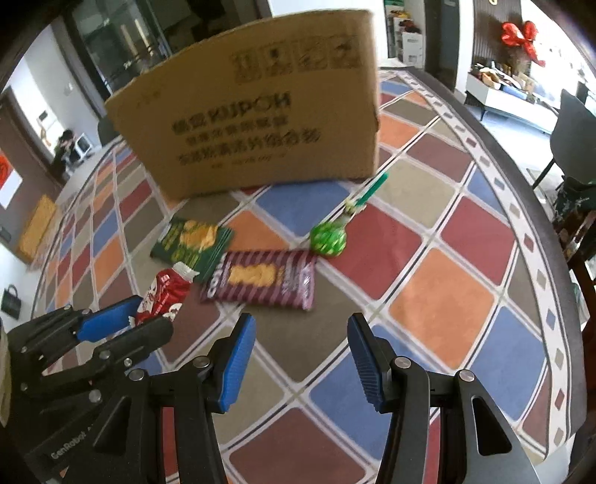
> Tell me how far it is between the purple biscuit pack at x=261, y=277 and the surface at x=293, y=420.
10.1 cm
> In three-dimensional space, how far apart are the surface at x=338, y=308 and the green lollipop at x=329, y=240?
4.7 cm
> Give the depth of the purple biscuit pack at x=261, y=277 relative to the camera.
16.2 cm
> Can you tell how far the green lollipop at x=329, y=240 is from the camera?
15.9 cm
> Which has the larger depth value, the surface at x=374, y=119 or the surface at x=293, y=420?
the surface at x=374, y=119
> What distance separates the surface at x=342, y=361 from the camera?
13.3 cm
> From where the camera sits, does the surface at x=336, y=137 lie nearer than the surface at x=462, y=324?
no
